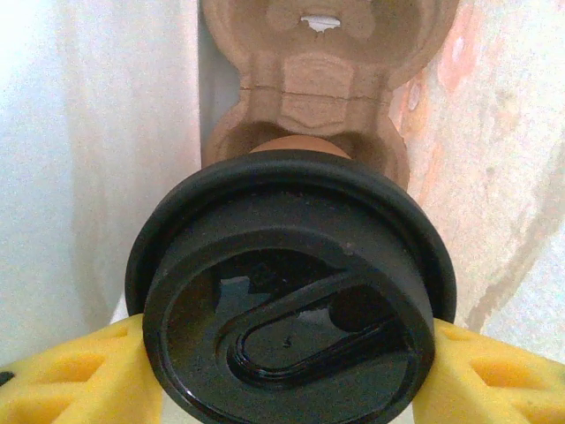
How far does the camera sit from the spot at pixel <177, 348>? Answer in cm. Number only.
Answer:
7.8
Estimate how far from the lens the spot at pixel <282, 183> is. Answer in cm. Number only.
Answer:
7.5
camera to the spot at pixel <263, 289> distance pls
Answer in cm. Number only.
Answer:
7.4
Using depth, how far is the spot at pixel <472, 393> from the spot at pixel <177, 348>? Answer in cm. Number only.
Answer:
6.1
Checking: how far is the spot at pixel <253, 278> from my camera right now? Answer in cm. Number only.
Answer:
7.3
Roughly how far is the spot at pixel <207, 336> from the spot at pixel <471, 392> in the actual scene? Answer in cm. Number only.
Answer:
5.4
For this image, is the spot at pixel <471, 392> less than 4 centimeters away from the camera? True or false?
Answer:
False.
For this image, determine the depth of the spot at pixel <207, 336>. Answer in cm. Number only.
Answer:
7.8
